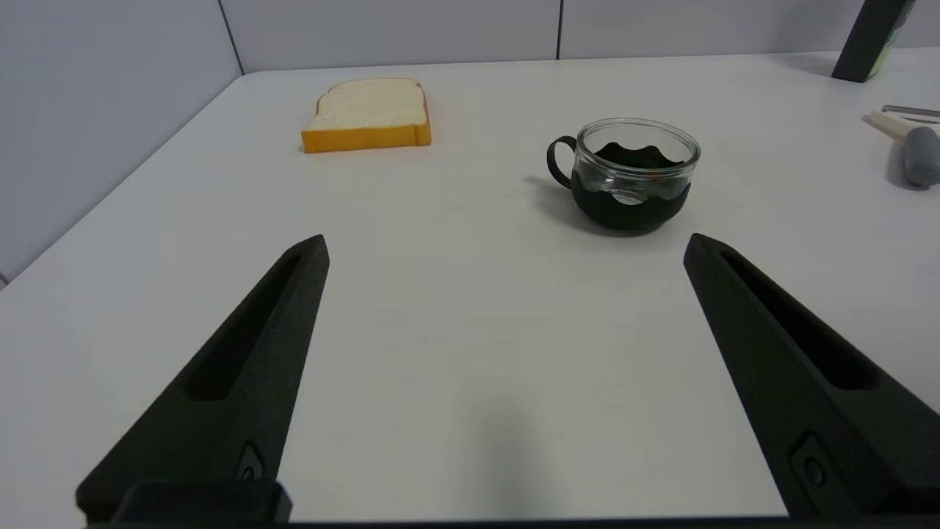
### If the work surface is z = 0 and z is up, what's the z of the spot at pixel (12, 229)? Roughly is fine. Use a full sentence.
The spot at pixel (12, 229) is 22 millimetres above the work surface.

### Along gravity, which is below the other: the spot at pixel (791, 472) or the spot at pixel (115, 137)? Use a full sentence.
Of the spot at pixel (791, 472) and the spot at pixel (115, 137), the spot at pixel (115, 137) is lower.

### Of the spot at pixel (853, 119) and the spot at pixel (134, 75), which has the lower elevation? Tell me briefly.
The one that's lower is the spot at pixel (853, 119).

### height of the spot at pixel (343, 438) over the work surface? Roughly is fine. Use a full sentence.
Relative to the work surface, the height of the spot at pixel (343, 438) is 0 millimetres.

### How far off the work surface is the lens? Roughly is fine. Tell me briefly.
The lens's height over the work surface is 187 millimetres.

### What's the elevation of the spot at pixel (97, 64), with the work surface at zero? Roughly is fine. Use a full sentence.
Measured up from the work surface, the spot at pixel (97, 64) is at 82 millimetres.

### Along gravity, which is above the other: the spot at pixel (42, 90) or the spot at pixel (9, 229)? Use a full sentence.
Of the spot at pixel (42, 90) and the spot at pixel (9, 229), the spot at pixel (42, 90) is higher.

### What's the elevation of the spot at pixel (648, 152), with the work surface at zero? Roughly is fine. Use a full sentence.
The spot at pixel (648, 152) is 34 millimetres above the work surface.

